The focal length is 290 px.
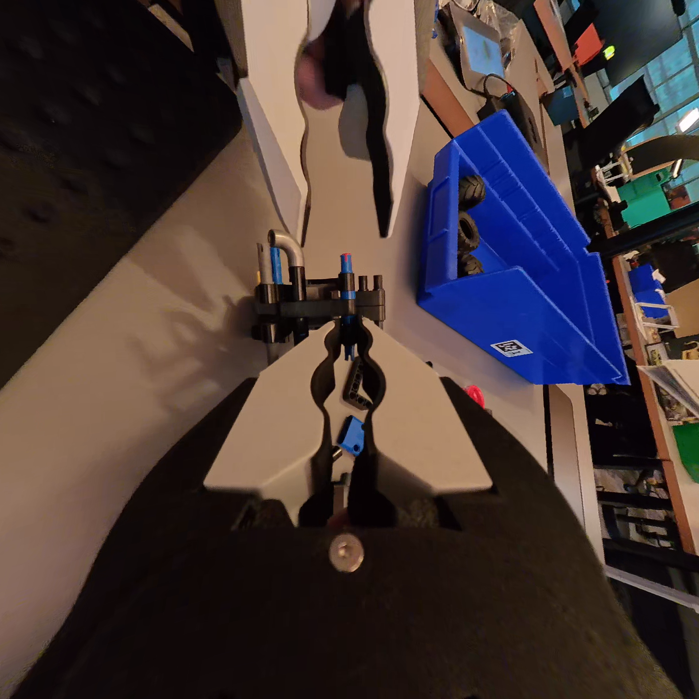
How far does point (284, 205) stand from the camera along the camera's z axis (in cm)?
13.6

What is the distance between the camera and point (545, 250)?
44.2 cm

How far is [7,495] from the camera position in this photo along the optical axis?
111mm

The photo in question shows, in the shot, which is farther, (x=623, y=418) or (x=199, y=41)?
(x=623, y=418)

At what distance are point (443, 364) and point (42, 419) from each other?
293mm

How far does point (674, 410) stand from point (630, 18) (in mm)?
6327

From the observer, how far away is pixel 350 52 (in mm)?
136

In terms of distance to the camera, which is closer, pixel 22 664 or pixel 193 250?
pixel 22 664

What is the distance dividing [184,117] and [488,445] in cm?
23.3

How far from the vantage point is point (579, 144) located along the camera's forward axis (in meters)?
2.037

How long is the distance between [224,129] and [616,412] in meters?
2.185

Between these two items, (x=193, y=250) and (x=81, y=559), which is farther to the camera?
(x=193, y=250)

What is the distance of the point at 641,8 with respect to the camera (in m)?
4.116

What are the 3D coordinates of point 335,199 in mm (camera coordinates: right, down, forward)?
(-12, -136, 267)

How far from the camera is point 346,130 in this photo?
177 mm

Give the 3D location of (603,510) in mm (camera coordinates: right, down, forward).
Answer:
(2068, 1310, 2385)

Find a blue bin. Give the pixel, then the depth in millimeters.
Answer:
(529, 321), 280 millimeters

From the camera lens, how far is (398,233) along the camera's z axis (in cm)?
31.4
